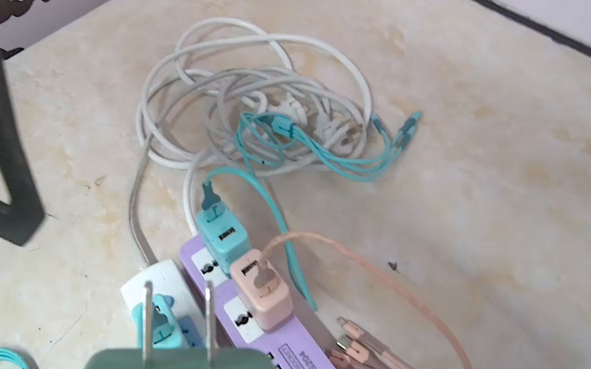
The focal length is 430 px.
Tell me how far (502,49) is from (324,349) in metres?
0.36

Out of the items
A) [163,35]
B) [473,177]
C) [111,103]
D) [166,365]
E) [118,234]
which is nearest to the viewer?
[166,365]

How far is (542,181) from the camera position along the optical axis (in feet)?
1.41

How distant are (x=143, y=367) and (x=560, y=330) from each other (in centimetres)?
35.5

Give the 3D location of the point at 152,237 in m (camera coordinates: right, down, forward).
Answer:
(-0.138, 0.047, 0.388)

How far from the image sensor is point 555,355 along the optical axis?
0.35 m

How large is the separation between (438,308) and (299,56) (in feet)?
0.98

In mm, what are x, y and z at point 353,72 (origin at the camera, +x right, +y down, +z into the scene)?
(54, -111, 503)

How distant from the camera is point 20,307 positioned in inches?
13.47

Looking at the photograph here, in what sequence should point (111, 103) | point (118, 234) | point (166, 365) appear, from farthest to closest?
1. point (111, 103)
2. point (118, 234)
3. point (166, 365)

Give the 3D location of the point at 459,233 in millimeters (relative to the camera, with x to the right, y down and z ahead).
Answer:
(127, 39, 400)

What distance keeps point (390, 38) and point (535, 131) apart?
17.3cm

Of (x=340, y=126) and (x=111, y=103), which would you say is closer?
(x=340, y=126)

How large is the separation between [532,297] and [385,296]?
101mm

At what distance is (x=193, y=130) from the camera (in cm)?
46.5

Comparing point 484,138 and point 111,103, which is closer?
point 484,138

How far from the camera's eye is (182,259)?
1.128 feet

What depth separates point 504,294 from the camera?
1.217 feet

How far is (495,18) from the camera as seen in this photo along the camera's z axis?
0.55 metres

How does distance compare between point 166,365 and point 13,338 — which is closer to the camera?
point 166,365

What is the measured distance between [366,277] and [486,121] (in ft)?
0.64

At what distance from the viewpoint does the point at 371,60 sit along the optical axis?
52.0cm

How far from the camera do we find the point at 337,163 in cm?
38.1
